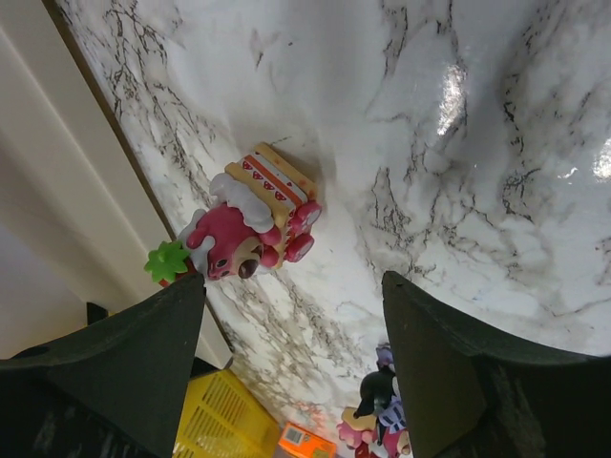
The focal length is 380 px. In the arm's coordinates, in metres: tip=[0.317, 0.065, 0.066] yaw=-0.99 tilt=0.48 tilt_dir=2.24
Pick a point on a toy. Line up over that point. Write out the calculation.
Toy: pixel (263, 214)
Spot straight below the gripper: (344, 196)
Error right in the image ≈ -0.020 m
Error up in the image ≈ 0.015 m (measured parallel to the ground, though from here the point appears below the landing spot)
Image right, in the arm's axes = (cos(yaw), sin(yaw)) = (cos(-0.99), sin(-0.99)) = (0.549, -0.836)
Image up, in the arm's axes = (-sin(yaw), cos(yaw)) = (0.836, 0.549)
Move = error right · image right + error up · image up = -0.020 · (0.549, -0.836) + 0.015 · (0.836, 0.549) = (0.002, 0.025) m
Target = tip + move = (0.317, 0.065) + (0.002, 0.025) = (0.319, 0.090) m
Distance to move = √(0.002² + 0.025²) = 0.025 m
Lined up to begin with (within 0.02 m)? 0.025 ≥ 0.02, so no
